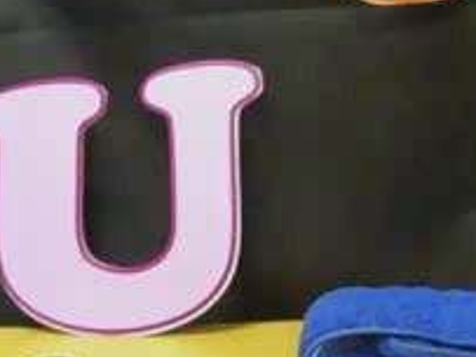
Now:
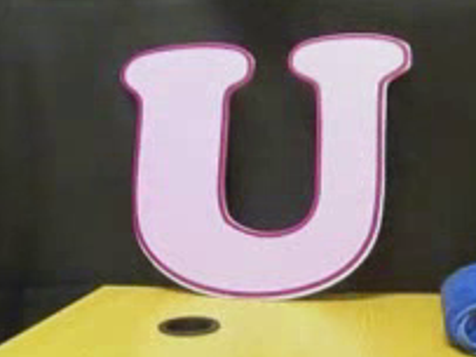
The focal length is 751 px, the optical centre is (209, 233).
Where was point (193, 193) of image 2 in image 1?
[52, 232]
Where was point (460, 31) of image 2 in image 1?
[313, 52]
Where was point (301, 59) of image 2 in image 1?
[153, 90]
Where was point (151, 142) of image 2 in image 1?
[9, 182]
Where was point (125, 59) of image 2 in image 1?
out of view
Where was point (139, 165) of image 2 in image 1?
out of view
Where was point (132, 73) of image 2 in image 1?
out of view
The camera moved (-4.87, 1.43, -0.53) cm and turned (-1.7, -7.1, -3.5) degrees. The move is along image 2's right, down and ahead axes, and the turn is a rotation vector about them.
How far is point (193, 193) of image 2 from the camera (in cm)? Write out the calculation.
In image 1: (52, 232)
Lens distortion: too large to triangulate
Estimated depth: about 76.8 cm
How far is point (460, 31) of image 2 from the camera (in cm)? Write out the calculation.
In image 1: (313, 52)
Lens distortion: too large to triangulate
Estimated depth: about 66.4 cm
